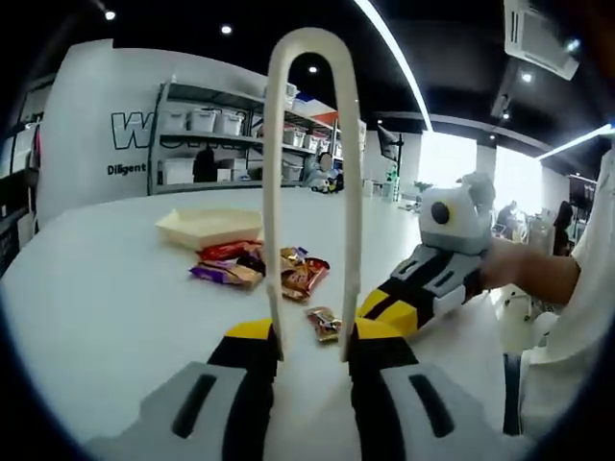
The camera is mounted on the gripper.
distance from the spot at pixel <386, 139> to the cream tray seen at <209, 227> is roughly 2.147 m
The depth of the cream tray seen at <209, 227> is 0.368 m.
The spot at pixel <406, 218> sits 0.744 m from the camera.
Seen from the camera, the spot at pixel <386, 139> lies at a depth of 1.965 m.
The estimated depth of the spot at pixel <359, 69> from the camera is 2.657 m.
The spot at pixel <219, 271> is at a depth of 0.198 m.
